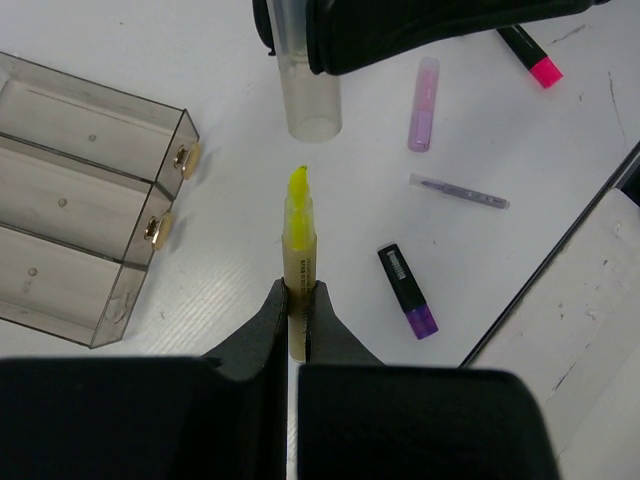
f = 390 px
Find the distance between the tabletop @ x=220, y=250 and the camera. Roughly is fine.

Approximately 425 millimetres.

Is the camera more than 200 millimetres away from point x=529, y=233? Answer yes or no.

yes

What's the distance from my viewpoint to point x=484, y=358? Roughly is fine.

The depth is 429 millimetres.

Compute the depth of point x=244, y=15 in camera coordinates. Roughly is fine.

Close to 467 millimetres.

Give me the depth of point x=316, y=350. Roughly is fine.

Looks like 84 millimetres.

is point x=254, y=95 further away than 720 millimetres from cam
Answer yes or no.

no

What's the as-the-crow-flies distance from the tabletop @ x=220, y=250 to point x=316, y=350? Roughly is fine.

They're about 358 millimetres apart.

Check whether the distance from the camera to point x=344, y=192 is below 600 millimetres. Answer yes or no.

yes

